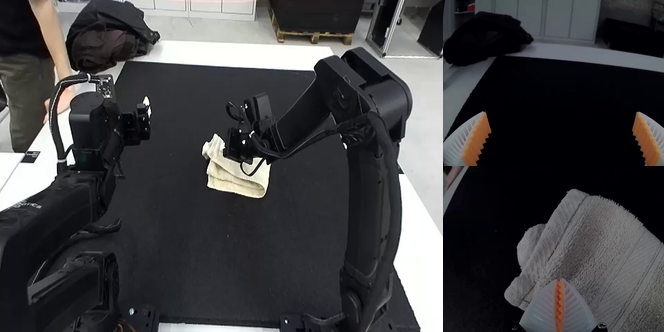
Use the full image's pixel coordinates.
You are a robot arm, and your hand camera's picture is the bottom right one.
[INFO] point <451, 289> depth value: 0.300 m.
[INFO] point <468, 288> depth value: 0.268 m.
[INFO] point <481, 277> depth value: 0.255 m.
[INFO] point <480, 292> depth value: 0.247 m.
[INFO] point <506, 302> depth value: 0.213 m.
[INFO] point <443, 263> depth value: 0.354 m.
